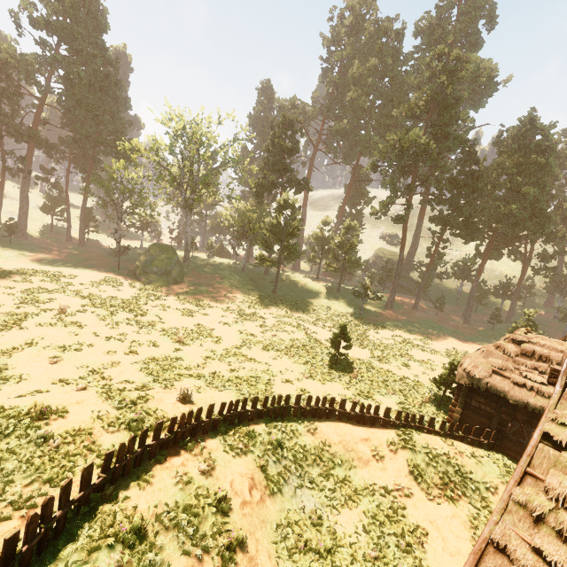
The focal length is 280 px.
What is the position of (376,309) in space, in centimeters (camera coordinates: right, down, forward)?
(1364, 385, 4178)

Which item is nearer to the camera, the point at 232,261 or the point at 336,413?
the point at 336,413

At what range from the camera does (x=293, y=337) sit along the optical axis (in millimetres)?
27109

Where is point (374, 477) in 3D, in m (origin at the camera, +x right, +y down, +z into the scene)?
(4.24, 9.04, 13.23)

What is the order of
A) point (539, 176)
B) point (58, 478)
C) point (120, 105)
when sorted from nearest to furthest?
1. point (58, 478)
2. point (539, 176)
3. point (120, 105)

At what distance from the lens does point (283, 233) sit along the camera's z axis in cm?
3928

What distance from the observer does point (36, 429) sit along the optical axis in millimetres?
9078

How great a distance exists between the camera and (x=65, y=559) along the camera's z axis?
247 inches

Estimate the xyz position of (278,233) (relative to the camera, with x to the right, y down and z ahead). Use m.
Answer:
(-0.68, -7.01, 39.72)

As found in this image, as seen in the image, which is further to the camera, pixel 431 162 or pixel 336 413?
pixel 431 162

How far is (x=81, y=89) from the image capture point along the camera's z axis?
40.9 m

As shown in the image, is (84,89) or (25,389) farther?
(84,89)

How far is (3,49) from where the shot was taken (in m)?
38.5

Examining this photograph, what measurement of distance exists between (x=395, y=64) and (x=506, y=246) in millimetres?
36035

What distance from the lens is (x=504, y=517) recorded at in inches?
279

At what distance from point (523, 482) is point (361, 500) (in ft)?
21.9

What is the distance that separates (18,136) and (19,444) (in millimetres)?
49939

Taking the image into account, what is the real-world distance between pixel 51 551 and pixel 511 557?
1041 cm

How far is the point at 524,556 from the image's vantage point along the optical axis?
6395 mm

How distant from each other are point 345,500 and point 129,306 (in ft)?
74.3

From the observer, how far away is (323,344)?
2659 cm

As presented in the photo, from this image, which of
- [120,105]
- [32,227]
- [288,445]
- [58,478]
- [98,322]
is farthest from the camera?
[32,227]

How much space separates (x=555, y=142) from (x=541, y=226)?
1824 cm
